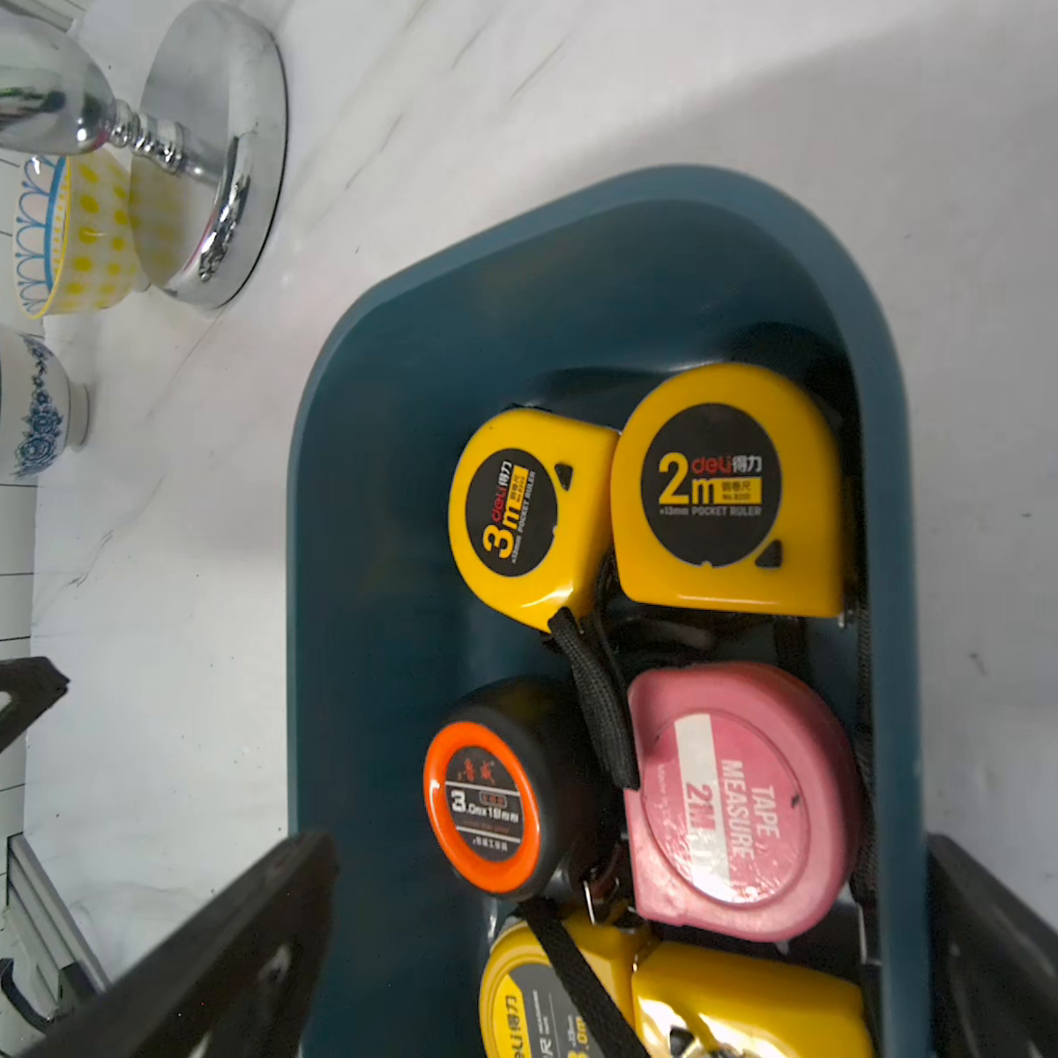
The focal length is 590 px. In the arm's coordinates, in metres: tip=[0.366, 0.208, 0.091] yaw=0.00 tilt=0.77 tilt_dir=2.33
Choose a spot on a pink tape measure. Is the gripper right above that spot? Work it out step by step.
Pink tape measure: pixel (745, 804)
Going straight down, the gripper lands at: (727, 787)
Offset right in the picture: about 0.004 m
Offset up in the picture: about -0.003 m
Picture right, in the arm's axes = (cos(yaw), sin(yaw)) = (cos(0.00), sin(0.00)) = (1.000, 0.000)
Picture up, in the arm's axes = (-sin(yaw), cos(yaw)) = (0.000, 1.000)
Move = offset right * picture right + offset up * picture up = 0.004 * (1.000, 0.000) + (-0.003) * (0.000, 1.000) = (0.004, -0.003) m
New position = tip + move = (0.366, 0.208) + (0.004, -0.003) = (0.370, 0.205) m
Length of the move = sqrt(0.004^2 + (-0.003)^2) = 0.005 m
Lined up (within 0.02 m)? 0.005 < 0.02, so yes
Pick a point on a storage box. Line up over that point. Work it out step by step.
Storage box: pixel (362, 549)
Going straight down, the gripper lands at: (727, 787)
Offset right in the picture: about -0.112 m
Offset up in the picture: about 0.050 m
Picture right, in the arm's axes = (cos(yaw), sin(yaw)) = (cos(0.00), sin(0.00)) = (1.000, 0.000)
Picture up, in the arm's axes = (-sin(yaw), cos(yaw)) = (0.000, 1.000)
Move = offset right * picture right + offset up * picture up = -0.112 * (1.000, 0.000) + 0.050 * (0.000, 1.000) = (-0.112, 0.050) m
New position = tip + move = (0.366, 0.208) + (-0.112, 0.050) = (0.254, 0.258) m
Length of the move = sqrt((-0.112)^2 + 0.050^2) = 0.123 m
Lined up already (within 0.02 m)? 0.123 >= 0.02, so no
